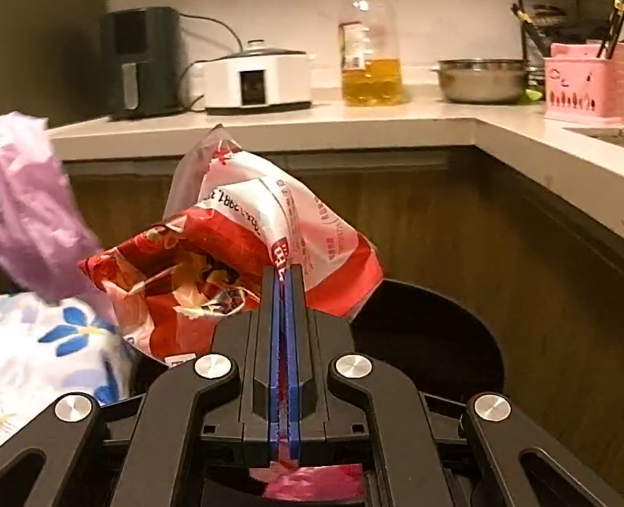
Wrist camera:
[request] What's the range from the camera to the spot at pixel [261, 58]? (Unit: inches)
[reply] 36.6 in
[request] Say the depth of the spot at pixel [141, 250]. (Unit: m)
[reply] 0.137 m
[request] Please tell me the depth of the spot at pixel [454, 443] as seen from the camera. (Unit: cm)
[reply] 7.7 cm
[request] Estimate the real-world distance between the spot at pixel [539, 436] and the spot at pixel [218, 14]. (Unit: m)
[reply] 1.368 m
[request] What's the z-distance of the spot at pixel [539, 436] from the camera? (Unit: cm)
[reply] 6.8 cm
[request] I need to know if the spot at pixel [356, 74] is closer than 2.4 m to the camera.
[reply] Yes
